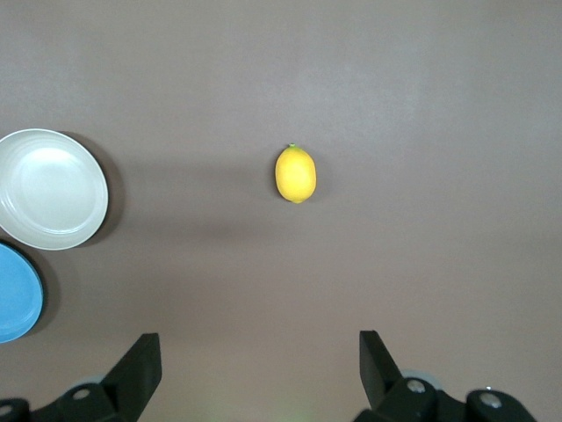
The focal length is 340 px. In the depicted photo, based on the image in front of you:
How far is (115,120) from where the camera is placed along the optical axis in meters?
0.54

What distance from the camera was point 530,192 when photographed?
0.57 meters

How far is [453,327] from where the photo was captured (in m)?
0.63

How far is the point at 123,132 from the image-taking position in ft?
1.78

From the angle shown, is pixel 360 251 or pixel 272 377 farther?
pixel 272 377

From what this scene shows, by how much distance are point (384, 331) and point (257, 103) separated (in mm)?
460

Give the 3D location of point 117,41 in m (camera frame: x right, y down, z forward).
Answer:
(-0.253, -0.260, 0.514)

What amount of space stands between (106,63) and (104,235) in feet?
0.91

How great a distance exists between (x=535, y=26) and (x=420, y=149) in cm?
24.5

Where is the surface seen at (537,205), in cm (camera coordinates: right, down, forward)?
(43.8, -1.2, 57.8)

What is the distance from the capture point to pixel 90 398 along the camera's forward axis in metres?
0.10

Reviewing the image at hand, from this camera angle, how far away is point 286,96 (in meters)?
0.54

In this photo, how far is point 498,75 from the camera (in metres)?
0.53

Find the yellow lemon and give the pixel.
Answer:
(295, 174)

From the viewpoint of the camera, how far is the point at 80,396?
101mm

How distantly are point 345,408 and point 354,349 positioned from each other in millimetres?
130

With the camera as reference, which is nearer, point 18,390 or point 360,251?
point 360,251

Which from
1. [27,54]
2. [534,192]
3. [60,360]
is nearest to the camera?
[27,54]

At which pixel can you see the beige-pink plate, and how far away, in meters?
(52, 188), 0.548 meters
